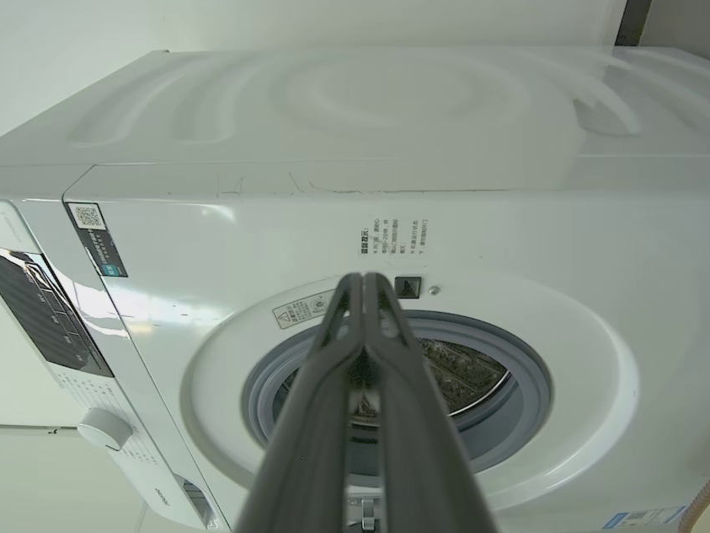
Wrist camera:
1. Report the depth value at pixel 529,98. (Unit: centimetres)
Pixel 529,98 appears at a camera distance of 44.1 centimetres.
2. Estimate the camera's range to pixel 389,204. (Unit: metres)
Pixel 389,204 lies at roughly 0.281 metres from the camera.
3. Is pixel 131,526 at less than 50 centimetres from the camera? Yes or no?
No.
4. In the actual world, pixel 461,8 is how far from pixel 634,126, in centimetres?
The actual distance between pixel 461,8 and pixel 634,126 is close to 49.0 centimetres.
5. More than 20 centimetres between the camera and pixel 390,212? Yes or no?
Yes.
